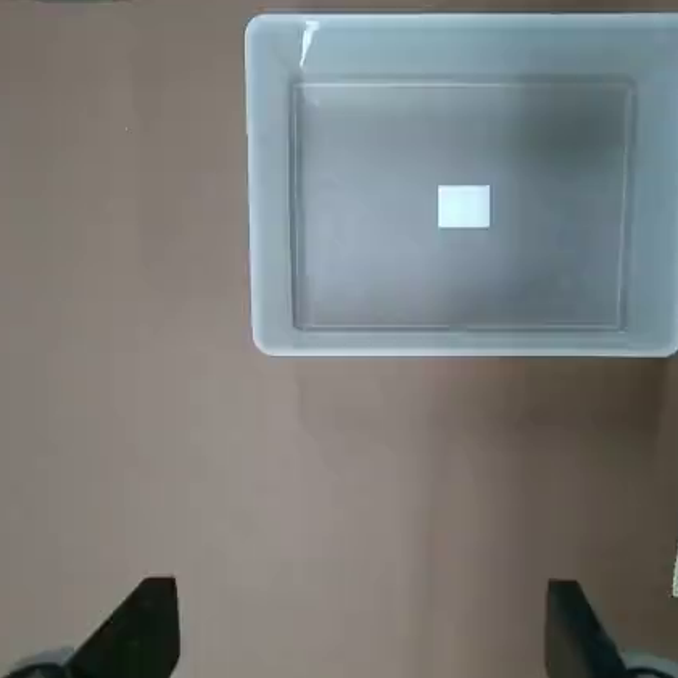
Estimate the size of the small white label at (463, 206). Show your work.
Physical size ≈ 4.4 cm
Endpoints: (438, 206), (488, 206)
Size in the image = 488 - 438 = 50 px
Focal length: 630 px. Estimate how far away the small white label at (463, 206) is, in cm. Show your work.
Distance = focal length × physical size / size in the image = 630 × 4.4 / 50 = 55.4 cm
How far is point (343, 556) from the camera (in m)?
0.60
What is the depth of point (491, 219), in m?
0.56
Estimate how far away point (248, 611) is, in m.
0.61
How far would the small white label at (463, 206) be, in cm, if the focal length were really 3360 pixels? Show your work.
Distance = focal length × physical size / size in the image = 3360 × 4.4 / 50 = 295.7 cm
